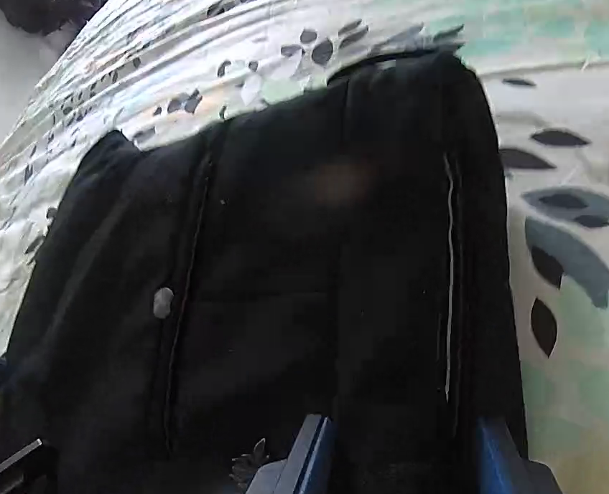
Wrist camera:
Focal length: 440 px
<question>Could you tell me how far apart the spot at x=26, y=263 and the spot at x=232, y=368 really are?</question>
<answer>about 367 mm</answer>
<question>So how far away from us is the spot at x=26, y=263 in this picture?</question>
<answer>about 398 mm</answer>
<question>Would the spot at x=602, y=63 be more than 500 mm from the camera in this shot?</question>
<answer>no</answer>
